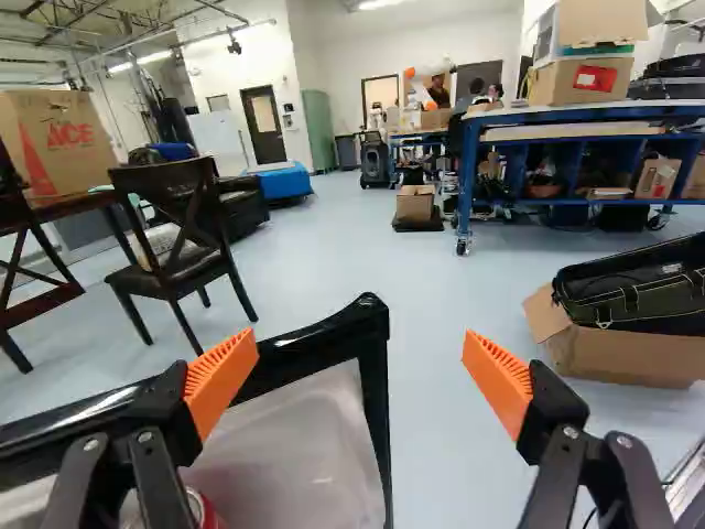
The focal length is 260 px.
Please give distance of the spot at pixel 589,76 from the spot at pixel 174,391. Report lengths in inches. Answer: ~87.7 in
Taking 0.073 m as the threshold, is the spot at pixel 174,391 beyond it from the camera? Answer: Yes
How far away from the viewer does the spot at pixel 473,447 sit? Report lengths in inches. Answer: Maybe 33.1 in.
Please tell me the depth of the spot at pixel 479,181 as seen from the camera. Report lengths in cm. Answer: Around 221.3 cm.
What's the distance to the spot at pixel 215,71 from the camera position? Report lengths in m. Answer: Approximately 5.437 m.
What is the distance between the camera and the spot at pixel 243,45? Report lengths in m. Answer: Depth: 5.097 m.
